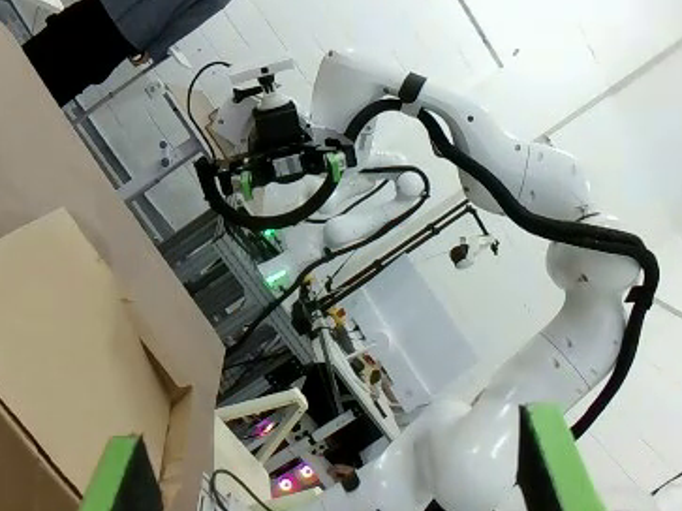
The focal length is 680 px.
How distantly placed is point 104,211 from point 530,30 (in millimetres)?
3705

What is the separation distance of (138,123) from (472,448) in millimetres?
3261

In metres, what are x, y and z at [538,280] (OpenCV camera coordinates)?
(1.138, 0.149, 3.818)

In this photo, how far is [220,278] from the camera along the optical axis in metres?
2.989

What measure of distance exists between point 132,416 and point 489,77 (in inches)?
156.22

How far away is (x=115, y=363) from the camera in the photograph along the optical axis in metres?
0.441

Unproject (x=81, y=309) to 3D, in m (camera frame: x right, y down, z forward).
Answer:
(-0.173, 0.036, 0.432)

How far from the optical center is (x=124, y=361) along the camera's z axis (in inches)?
17.90

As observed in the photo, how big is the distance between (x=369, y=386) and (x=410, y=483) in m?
1.704

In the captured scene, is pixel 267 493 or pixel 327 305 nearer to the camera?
pixel 267 493

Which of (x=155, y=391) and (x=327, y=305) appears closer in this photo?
(x=155, y=391)

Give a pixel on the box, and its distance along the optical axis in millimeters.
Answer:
(6, 380), 294 millimeters

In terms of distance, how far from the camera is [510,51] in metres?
3.992

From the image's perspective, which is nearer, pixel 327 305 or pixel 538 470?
pixel 538 470

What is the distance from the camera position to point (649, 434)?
300.2cm

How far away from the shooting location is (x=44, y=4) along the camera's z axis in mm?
1178

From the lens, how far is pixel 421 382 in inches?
102.58

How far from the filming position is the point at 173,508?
54.7 centimetres
